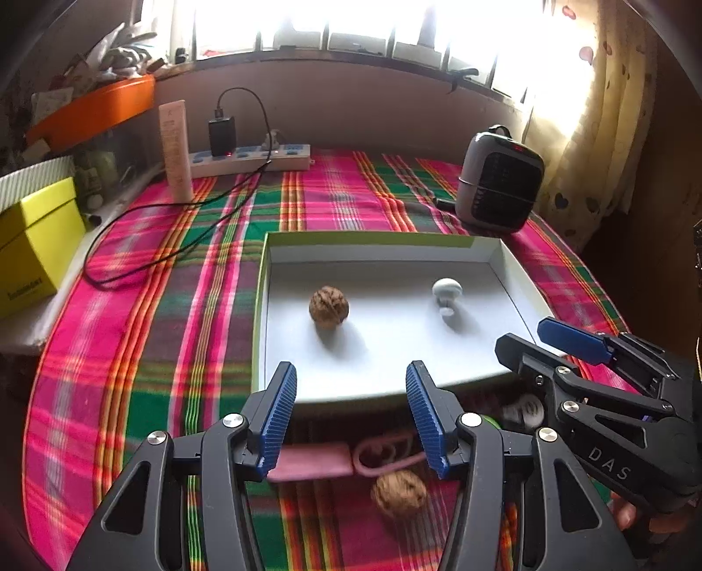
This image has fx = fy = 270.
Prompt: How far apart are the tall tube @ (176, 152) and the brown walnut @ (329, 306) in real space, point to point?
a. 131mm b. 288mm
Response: b.

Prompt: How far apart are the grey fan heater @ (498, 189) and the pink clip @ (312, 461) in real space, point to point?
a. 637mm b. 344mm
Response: b.

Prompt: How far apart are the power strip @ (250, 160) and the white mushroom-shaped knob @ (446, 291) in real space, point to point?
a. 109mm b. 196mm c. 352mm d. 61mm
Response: c.

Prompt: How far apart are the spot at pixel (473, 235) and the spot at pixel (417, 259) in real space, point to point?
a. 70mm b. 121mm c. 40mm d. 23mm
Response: b.

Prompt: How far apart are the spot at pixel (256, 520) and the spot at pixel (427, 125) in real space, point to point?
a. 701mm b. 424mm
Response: a.

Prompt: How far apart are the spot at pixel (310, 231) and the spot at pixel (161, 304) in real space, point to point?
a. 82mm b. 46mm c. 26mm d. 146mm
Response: d.

